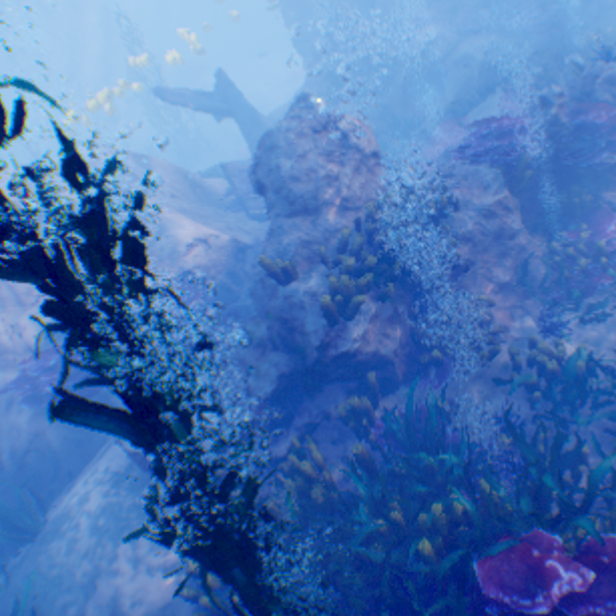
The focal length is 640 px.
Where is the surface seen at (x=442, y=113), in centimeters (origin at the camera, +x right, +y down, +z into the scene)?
(449, -645, 2026)

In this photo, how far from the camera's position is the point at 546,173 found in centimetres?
1074

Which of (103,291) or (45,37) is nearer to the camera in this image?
(103,291)

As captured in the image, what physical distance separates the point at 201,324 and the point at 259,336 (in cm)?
360

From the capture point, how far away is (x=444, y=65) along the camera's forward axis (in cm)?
2190

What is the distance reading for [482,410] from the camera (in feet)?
29.7

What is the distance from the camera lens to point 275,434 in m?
9.53

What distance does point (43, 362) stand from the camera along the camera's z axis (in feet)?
39.7

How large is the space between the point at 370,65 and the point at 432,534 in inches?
757

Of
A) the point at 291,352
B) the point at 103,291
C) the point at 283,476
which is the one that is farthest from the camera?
the point at 291,352

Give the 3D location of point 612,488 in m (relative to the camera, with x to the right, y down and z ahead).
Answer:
(3.63, 2.13, 7.30)

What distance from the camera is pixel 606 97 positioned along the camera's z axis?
10661mm

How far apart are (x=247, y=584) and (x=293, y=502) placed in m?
3.74

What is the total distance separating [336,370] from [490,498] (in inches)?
119

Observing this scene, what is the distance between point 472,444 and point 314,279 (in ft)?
10.6

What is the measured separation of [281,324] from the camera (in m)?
9.67

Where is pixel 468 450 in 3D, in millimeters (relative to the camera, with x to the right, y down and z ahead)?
(2050, 1758, 7976)

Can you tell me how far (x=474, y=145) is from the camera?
1043cm

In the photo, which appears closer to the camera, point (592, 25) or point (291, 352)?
point (291, 352)

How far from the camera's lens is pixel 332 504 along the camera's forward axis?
27.3ft

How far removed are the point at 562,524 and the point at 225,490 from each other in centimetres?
375

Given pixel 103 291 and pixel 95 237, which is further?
pixel 103 291

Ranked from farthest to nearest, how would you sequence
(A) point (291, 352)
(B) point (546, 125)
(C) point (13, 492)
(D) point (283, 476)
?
(C) point (13, 492) → (B) point (546, 125) → (A) point (291, 352) → (D) point (283, 476)
